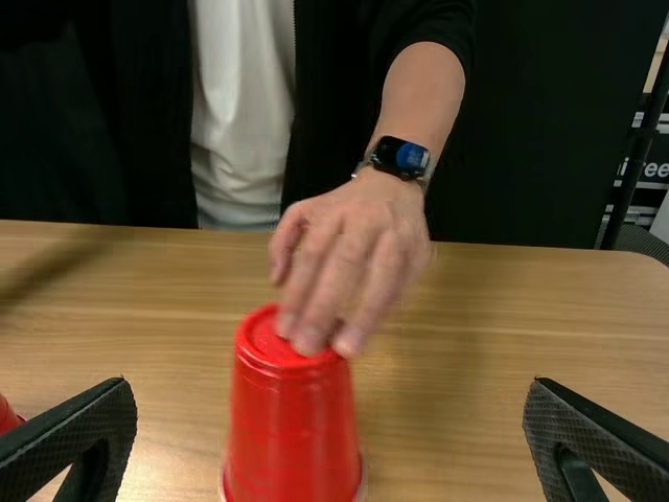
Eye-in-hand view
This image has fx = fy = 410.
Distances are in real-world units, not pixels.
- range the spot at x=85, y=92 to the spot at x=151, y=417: 64.9 cm.
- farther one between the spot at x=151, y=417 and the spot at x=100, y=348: The spot at x=100, y=348.
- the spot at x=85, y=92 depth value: 71.4 cm.
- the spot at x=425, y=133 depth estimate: 36.1 cm.
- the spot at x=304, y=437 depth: 20.6 cm.
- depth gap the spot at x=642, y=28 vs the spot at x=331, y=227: 47.3 cm.
